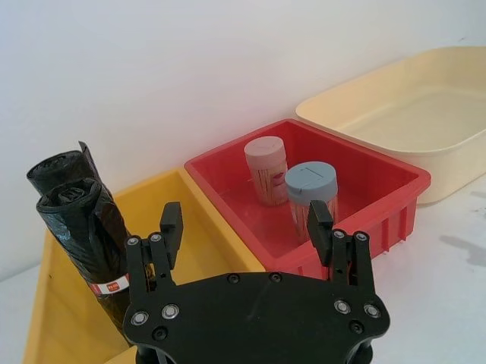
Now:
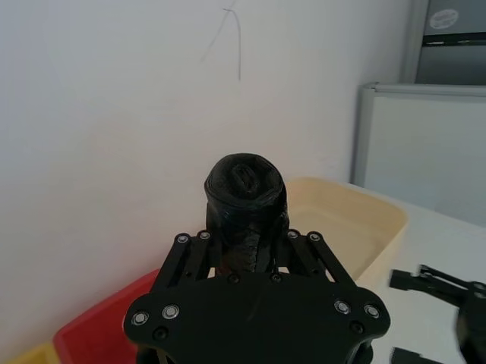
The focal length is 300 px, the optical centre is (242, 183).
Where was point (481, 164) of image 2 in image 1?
out of view
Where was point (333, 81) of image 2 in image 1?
out of view
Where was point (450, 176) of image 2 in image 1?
out of view
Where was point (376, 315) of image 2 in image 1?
on the gripper
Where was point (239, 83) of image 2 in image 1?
out of view
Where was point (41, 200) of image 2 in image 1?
[156, 37]
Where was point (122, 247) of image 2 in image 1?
[225, 101]
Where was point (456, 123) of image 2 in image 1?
out of view
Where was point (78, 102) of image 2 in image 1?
out of view
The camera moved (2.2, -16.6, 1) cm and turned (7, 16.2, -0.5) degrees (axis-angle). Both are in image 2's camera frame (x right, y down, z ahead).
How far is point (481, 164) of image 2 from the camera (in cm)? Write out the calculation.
In image 1: out of view, so can't triangulate
Depth ≈ 78.7 cm
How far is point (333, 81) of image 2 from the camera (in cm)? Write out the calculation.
In image 1: out of view, so can't triangulate
Depth ≈ 72.2 cm
